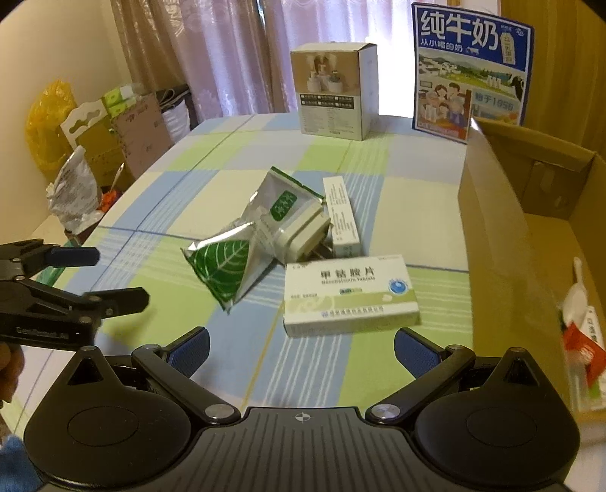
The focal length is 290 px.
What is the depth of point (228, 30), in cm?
104.8
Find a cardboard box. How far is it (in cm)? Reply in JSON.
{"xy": [335, 75], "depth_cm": 41.3}
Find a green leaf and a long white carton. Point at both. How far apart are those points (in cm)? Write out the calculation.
Green leaf: pixel (219, 263), depth: about 28.9 cm
Long white carton: pixel (364, 293), depth: about 25.1 cm
Offset in the image plane: about 14.5 cm
Depth offset = 28.9 - 25.1 = 3.8 cm
Straight-line distance = sqrt(offset in the image plane^2 + depth offset^2) = sqrt(14.5^2 + 3.8^2) = 15.0 cm
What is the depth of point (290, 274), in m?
0.275
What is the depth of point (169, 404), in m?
0.056
